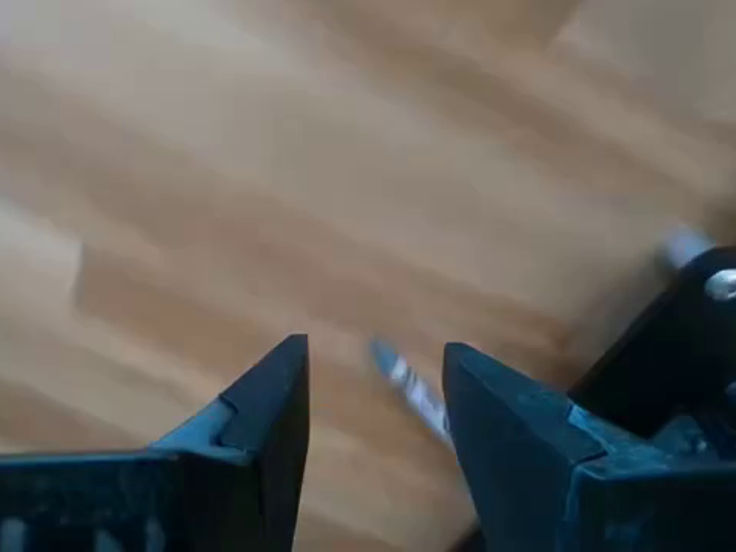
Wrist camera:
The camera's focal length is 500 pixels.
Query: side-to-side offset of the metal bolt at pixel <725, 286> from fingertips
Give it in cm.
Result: Right: 10.0cm
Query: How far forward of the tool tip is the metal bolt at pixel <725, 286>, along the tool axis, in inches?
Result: Around 1.5in
